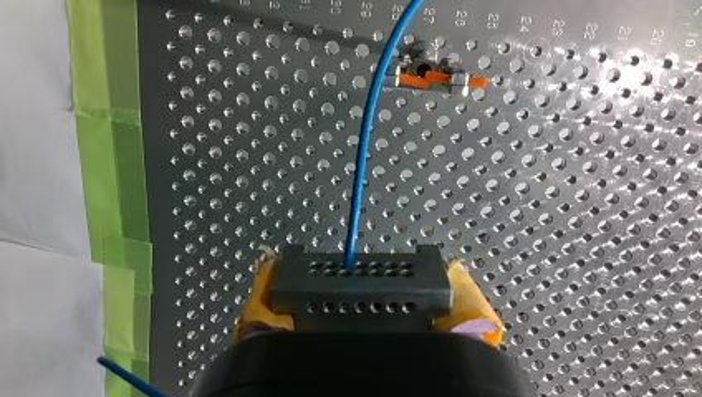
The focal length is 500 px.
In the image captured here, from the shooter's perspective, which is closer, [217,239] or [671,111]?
[671,111]

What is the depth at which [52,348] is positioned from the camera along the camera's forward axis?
44.7cm

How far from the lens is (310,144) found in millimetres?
353

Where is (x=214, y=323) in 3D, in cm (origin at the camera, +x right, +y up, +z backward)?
(-11.5, -9.2, -41.4)

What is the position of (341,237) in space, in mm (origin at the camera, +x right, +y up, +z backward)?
(-9, -19, -375)

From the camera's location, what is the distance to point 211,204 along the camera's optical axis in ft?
1.240

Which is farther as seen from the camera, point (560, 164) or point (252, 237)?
point (252, 237)

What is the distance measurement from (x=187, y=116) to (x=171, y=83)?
25 millimetres

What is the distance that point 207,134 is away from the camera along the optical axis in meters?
0.359

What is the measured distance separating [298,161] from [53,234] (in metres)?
0.213

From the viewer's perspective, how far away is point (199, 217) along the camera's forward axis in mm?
383

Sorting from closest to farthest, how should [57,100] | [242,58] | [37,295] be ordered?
[242,58] < [57,100] < [37,295]

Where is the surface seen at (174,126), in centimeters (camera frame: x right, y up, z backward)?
(-12.9, 6.2, -36.0)

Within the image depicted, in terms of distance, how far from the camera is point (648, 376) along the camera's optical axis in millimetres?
386

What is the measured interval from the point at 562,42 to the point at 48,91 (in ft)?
1.164

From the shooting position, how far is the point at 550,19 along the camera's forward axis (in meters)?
0.310

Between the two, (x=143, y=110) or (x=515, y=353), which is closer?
(x=143, y=110)

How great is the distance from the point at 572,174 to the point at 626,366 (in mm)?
163

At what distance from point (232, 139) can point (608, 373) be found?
1.104 feet

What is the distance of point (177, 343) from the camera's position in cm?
42.4

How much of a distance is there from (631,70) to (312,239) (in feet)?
0.794

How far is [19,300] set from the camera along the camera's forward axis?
1.422 ft

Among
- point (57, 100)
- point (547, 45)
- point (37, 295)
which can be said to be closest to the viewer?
point (547, 45)
